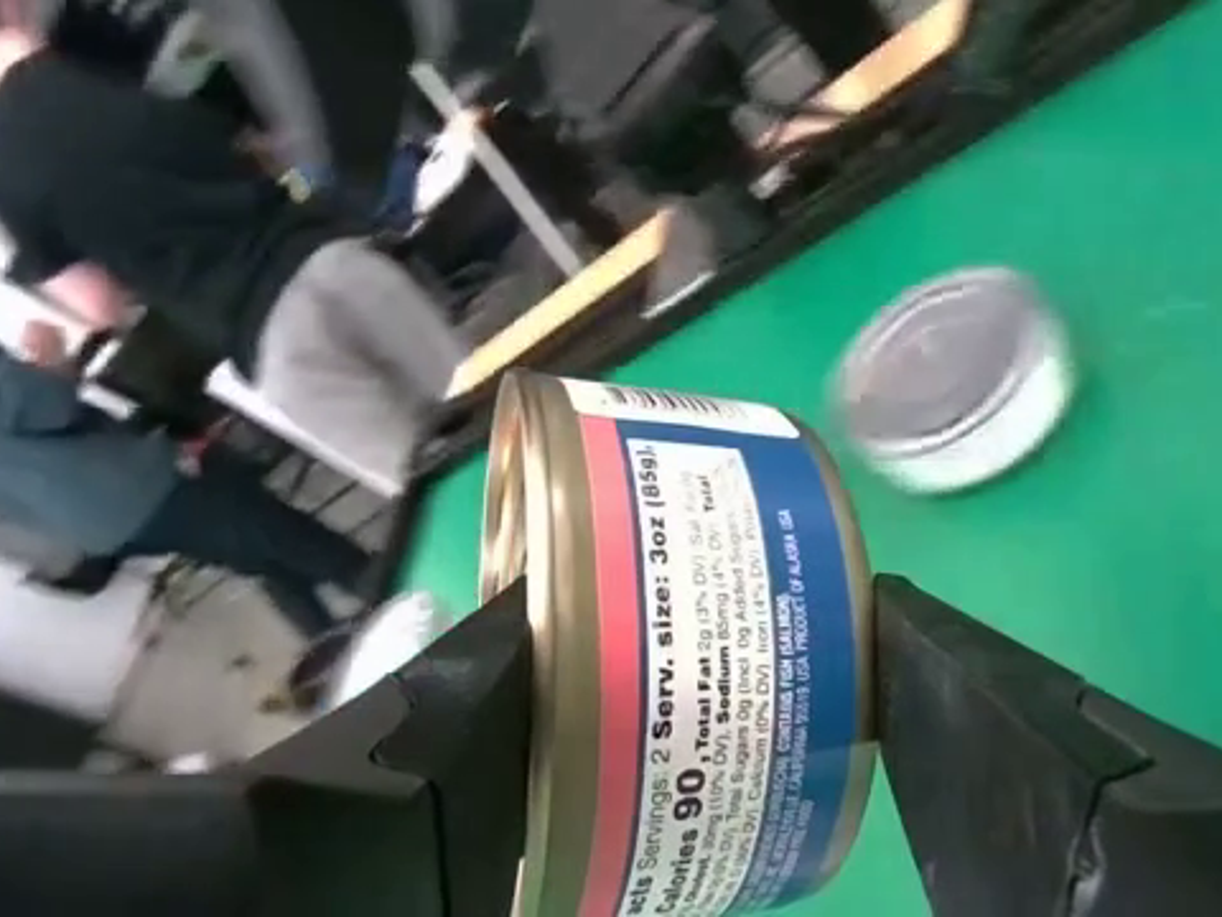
For this image, determine the depth of the silver lid at (933, 368). Tell me briefly.
Answer:
About 31.1 centimeters from the camera.
width of the silver lid at (933, 368)? Tell me briefly.
Answer:
I'd say 8.3 centimeters.
